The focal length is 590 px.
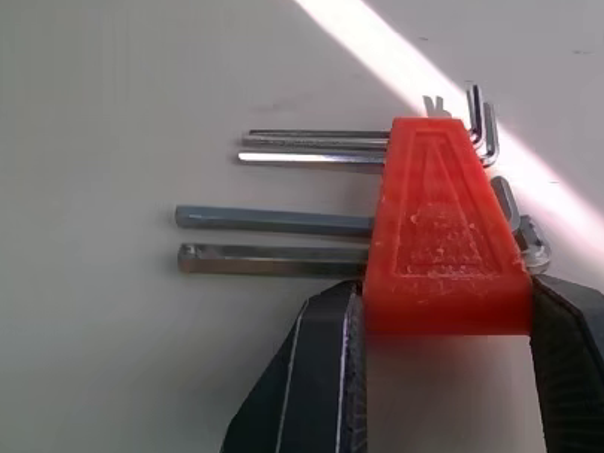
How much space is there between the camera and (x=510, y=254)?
0.300 feet

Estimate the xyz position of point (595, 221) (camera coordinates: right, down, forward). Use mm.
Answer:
(63, -1, 120)

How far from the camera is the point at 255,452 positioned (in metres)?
0.061

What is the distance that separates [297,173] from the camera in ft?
0.414

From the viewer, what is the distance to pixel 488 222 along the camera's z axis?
97mm

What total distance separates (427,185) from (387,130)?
34mm

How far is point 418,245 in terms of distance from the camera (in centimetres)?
9.5

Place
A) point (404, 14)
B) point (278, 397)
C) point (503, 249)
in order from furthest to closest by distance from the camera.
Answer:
point (404, 14)
point (503, 249)
point (278, 397)

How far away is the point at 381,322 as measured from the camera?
3.54 inches

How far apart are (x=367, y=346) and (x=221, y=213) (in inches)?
1.50

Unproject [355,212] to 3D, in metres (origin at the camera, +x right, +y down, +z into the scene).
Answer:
(0.011, -0.003, 0.121)

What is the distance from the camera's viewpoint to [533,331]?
0.086 meters

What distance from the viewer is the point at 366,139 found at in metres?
0.132

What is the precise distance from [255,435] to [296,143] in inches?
3.10

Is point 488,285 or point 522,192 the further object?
point 522,192

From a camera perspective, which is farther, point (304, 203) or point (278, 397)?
point (304, 203)

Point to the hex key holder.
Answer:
(443, 233)

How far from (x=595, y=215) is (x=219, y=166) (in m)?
0.080
